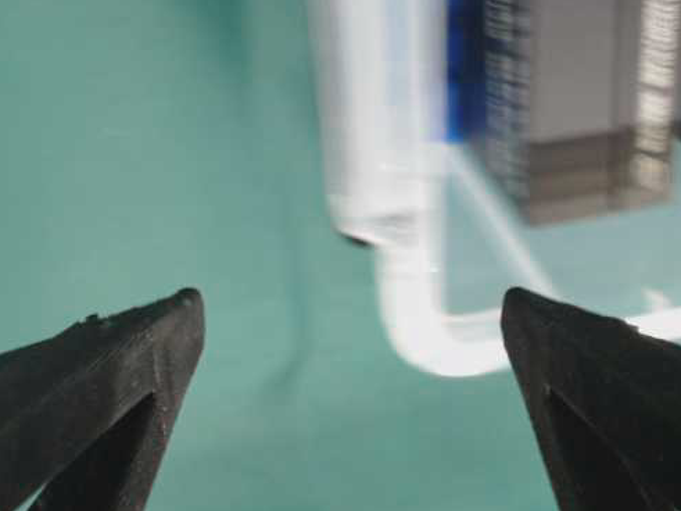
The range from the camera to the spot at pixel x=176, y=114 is 0.383 metres.
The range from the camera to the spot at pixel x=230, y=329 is 0.438 metres.
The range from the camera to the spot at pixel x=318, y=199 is 0.412 metres.
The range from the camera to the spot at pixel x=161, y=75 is 0.375 metres.
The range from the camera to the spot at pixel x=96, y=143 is 0.384 metres.
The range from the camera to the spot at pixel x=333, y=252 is 0.426 metres.
